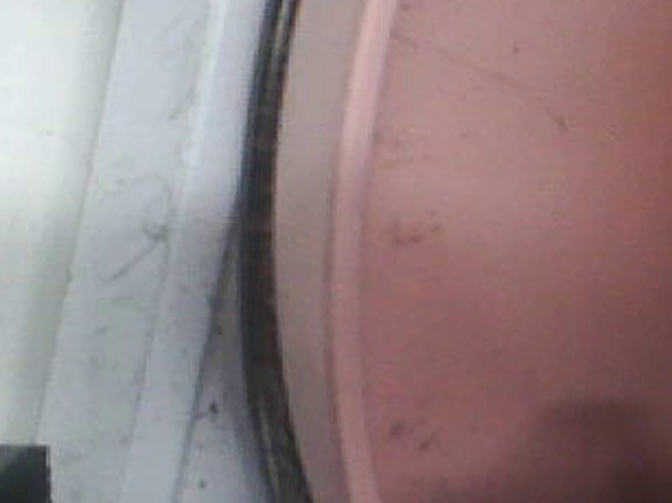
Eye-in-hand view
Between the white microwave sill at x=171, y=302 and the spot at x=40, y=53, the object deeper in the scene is the spot at x=40, y=53.
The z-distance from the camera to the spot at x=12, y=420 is 17.5 centimetres.
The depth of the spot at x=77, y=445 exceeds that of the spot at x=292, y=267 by 3.5 centimetres.
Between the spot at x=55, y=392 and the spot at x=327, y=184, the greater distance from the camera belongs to the spot at x=55, y=392.
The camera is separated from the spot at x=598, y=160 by 15.7 centimetres.
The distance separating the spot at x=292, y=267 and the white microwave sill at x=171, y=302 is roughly 2.8 centimetres.
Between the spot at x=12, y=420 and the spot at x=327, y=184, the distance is 9.6 centimetres.
